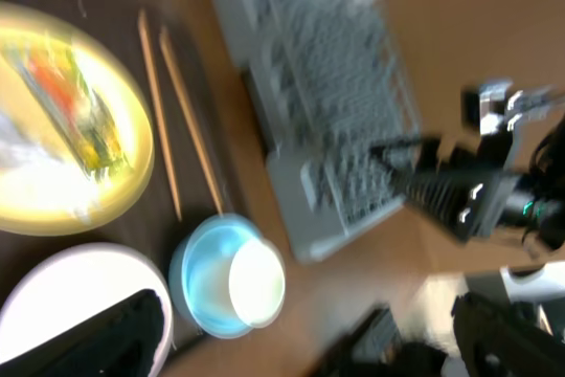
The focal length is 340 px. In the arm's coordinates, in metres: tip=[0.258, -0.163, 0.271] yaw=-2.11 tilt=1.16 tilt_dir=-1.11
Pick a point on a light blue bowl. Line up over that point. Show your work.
Light blue bowl: at (225, 230)
Spot straight below the gripper: (28, 325)
Offset right in the picture ≈ 0.155 m
Offset up in the picture ≈ 0.107 m
Picture right, in the arm's axes = (cos(yaw), sin(yaw)) = (cos(-2.11), sin(-2.11)) = (-0.513, -0.858)
Picture up, in the arm's axes = (-sin(yaw), cos(yaw)) = (0.858, -0.513)
Move = offset right * picture right + offset up * picture up = 0.155 * (-0.513, -0.858) + 0.107 * (0.858, -0.513) = (0.012, -0.188) m
Goal = tip + move = (0.258, -0.163) + (0.012, -0.188) = (0.270, -0.351) m
Distance to move = sqrt(0.012^2 + (-0.188)^2) = 0.188 m
Lined up to begin with (within 0.02 m)? 0.188 >= 0.02, so no
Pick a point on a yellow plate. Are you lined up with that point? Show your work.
Yellow plate: at (29, 200)
Spot straight below the gripper: (28, 325)
Offset right in the picture ≈ -0.021 m
Offset up in the picture ≈ 0.096 m
Picture right, in the arm's axes = (cos(yaw), sin(yaw)) = (cos(-2.11), sin(-2.11)) = (-0.513, -0.858)
Picture up, in the arm's axes = (-sin(yaw), cos(yaw)) = (0.858, -0.513)
Move = offset right * picture right + offset up * picture up = -0.021 * (-0.513, -0.858) + 0.096 * (0.858, -0.513) = (0.093, -0.031) m
Goal = tip + move = (0.258, -0.163) + (0.093, -0.031) = (0.351, -0.194) m
Distance to move = sqrt(0.093^2 + (-0.031)^2) = 0.098 m
Lined up (within 0.02 m)? 0.098 >= 0.02, so no
